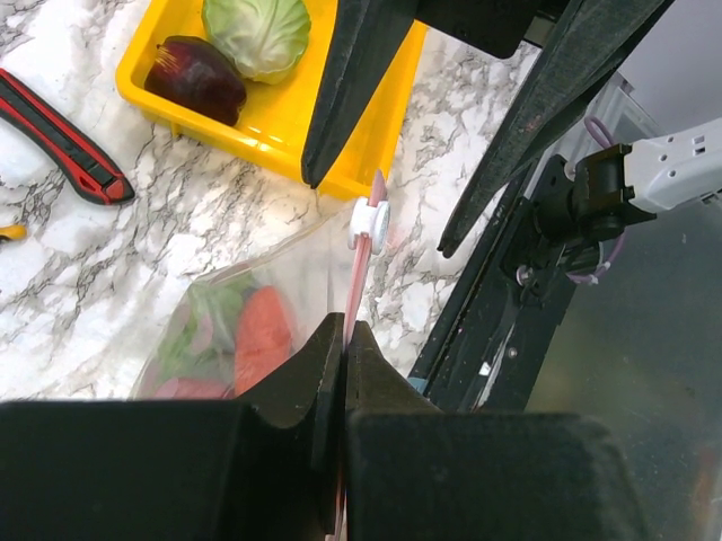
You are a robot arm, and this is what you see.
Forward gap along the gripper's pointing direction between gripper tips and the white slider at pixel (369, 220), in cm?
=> Roughly 0.9 cm ahead of the tips.
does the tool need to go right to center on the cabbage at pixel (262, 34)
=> No
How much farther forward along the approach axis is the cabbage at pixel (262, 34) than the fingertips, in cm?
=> 33.5 cm forward.
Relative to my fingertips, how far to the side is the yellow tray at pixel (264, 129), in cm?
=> I'd say 9.7 cm left.
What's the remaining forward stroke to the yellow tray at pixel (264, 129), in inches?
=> 13.0 in in the pointing direction.
